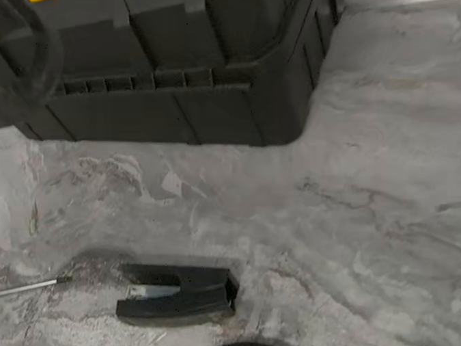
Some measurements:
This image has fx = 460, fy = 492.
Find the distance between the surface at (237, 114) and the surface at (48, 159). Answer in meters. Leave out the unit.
0.297
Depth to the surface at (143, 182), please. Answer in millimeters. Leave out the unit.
511
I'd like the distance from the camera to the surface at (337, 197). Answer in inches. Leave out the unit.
16.7
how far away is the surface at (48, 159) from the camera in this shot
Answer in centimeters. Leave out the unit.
59.8
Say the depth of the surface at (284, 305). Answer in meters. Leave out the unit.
0.381
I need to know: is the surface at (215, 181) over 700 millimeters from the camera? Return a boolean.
False
